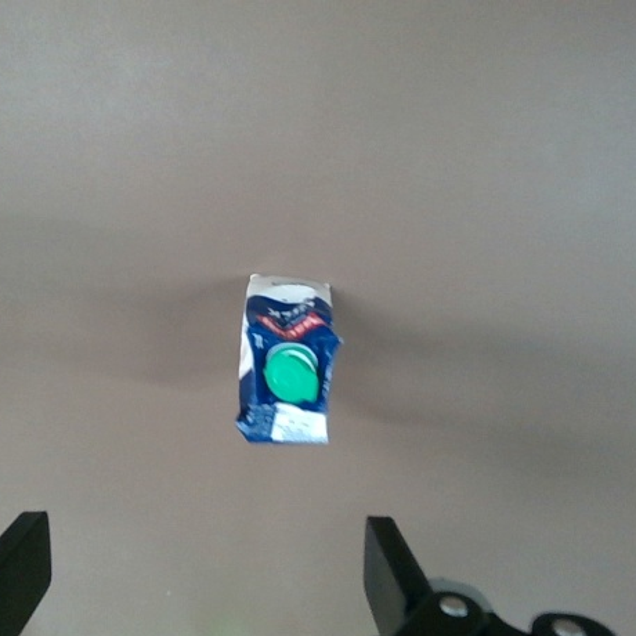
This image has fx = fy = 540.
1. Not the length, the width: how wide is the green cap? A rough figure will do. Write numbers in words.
Three centimetres.
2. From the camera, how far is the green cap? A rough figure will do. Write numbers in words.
Thirty-two centimetres.
